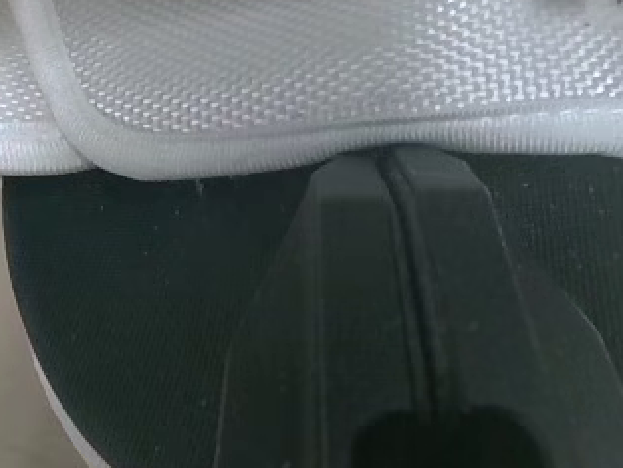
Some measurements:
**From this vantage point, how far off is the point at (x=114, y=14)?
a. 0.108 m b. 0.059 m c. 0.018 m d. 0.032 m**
a

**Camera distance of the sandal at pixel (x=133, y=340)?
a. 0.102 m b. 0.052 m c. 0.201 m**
a

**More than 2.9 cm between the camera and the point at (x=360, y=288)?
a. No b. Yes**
b

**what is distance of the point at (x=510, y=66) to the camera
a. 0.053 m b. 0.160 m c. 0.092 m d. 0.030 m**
c

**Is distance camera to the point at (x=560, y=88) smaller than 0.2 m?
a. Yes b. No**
a

